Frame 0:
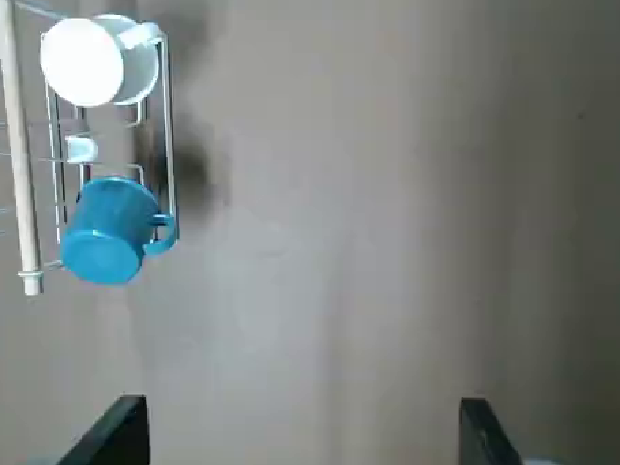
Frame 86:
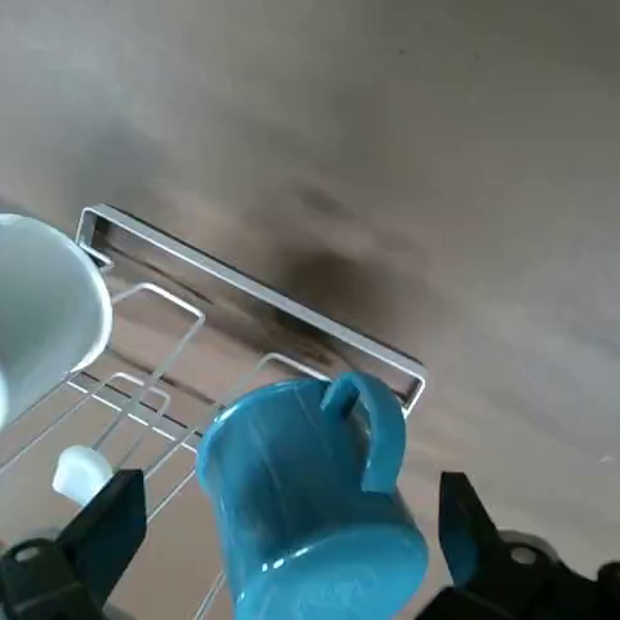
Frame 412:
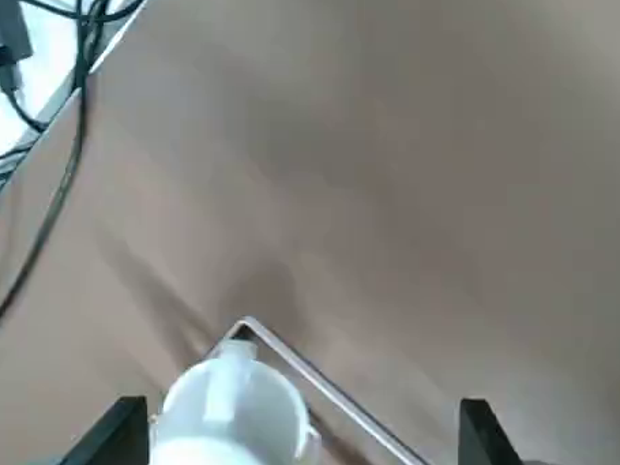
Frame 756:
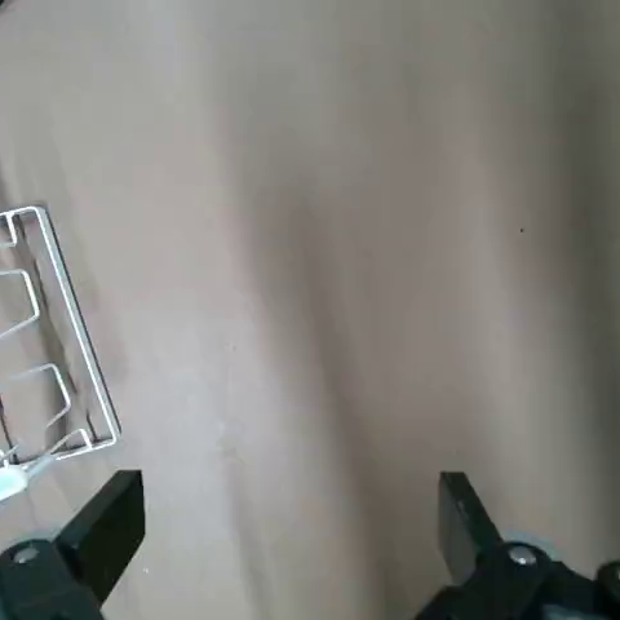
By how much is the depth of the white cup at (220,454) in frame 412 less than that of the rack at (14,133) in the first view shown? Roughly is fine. 0.18 m
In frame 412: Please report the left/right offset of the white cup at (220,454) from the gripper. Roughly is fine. left 0.04 m
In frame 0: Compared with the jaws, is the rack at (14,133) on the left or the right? left
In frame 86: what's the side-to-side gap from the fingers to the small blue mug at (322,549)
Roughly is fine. right 0.01 m
